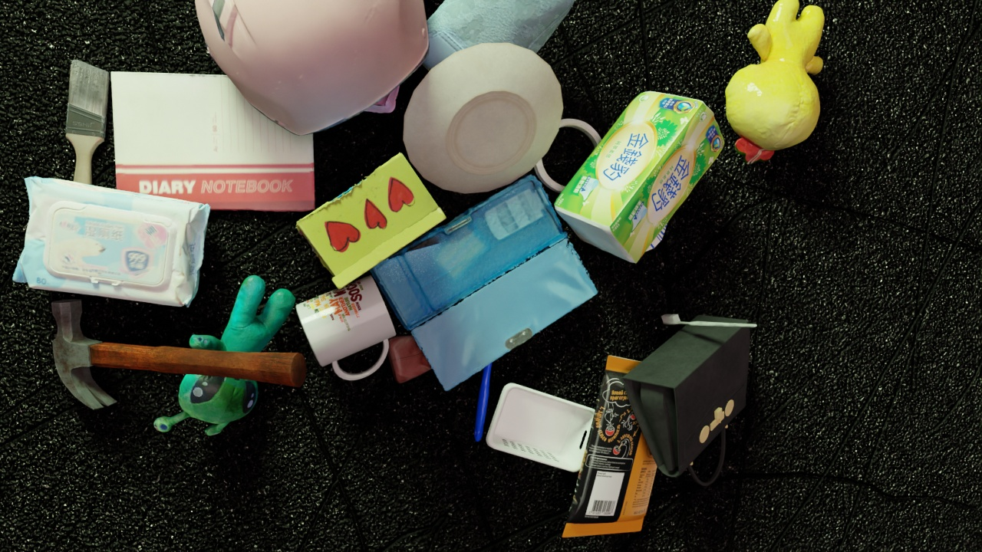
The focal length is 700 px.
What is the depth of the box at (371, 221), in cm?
72.4
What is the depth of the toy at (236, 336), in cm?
77.2
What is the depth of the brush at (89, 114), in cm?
75.1
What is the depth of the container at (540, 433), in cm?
86.7
